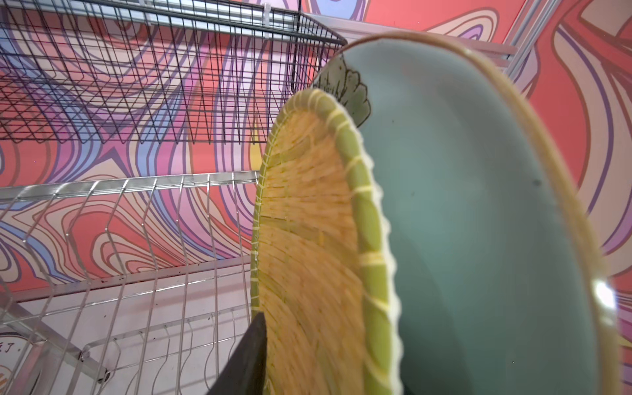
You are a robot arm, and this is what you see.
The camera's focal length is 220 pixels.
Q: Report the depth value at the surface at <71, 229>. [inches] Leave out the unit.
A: 16.1
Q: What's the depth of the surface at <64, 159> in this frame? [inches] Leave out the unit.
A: 13.5
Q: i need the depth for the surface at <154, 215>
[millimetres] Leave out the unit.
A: 439
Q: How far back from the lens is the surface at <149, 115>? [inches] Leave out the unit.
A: 13.4
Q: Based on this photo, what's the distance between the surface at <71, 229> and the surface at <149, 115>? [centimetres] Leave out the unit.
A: 26.7
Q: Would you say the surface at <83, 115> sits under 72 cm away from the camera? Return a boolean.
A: True
